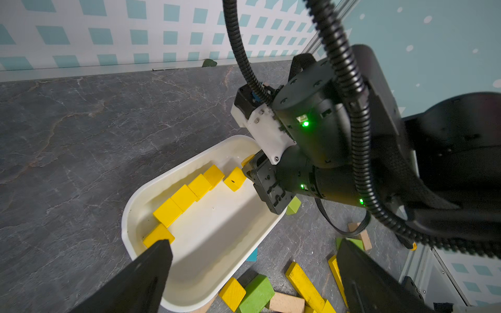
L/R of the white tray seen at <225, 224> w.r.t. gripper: Left.
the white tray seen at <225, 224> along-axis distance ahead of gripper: 167 mm.
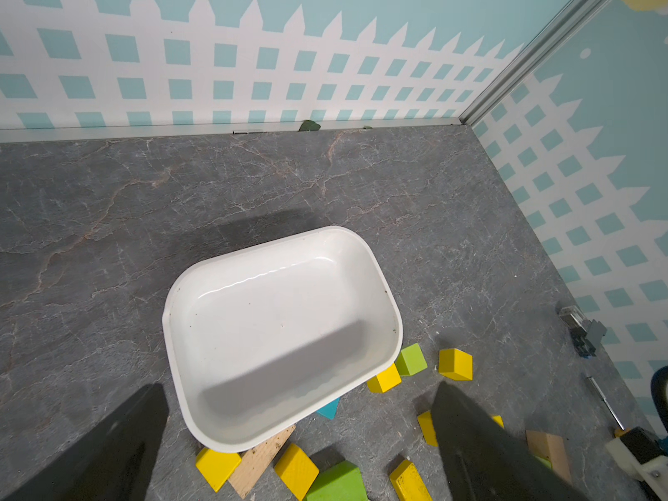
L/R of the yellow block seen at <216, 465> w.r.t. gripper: Left.
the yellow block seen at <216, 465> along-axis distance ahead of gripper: 78 mm.
